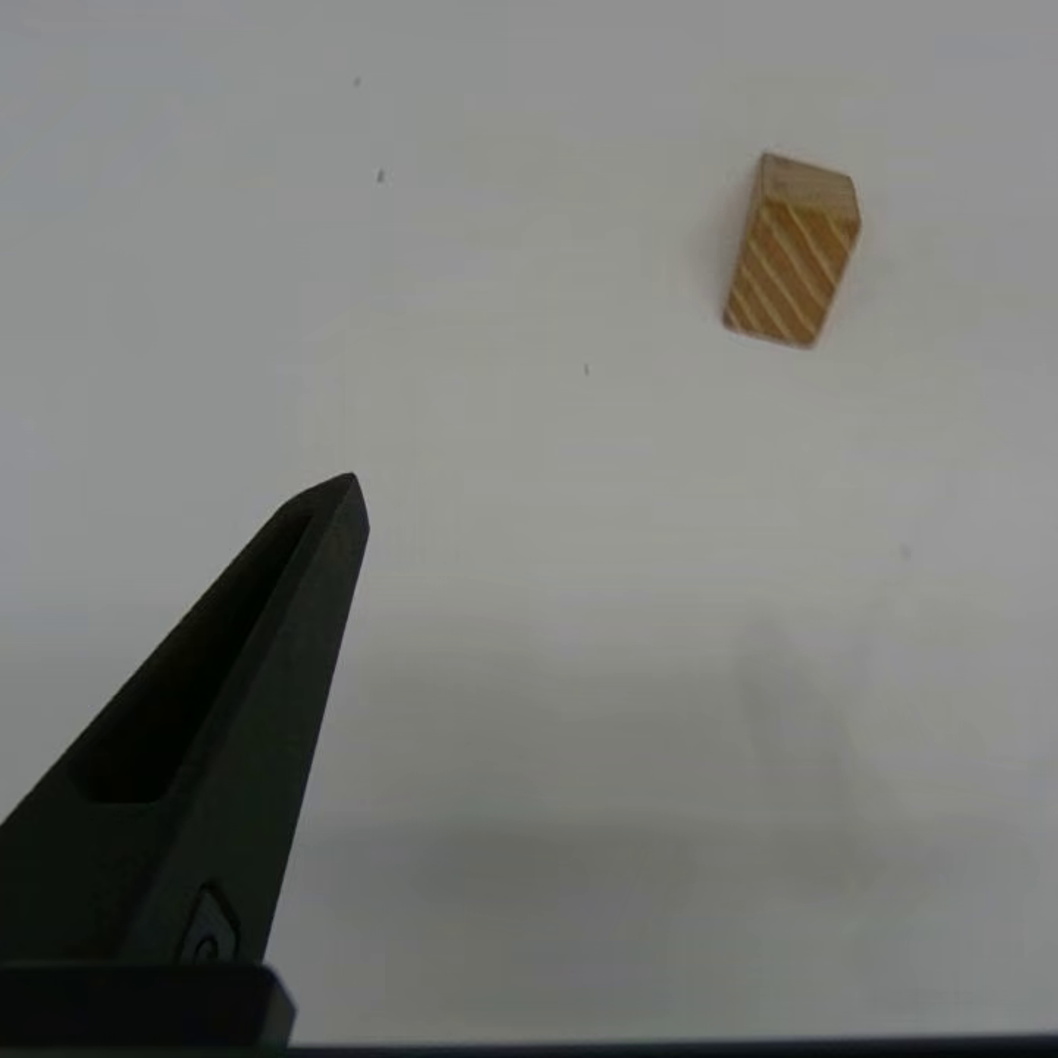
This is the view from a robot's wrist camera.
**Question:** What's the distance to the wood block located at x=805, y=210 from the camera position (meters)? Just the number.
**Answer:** 0.219

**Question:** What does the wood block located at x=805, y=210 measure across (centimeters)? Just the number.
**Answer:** 2.5

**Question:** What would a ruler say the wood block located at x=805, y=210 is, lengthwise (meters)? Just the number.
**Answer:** 0.044

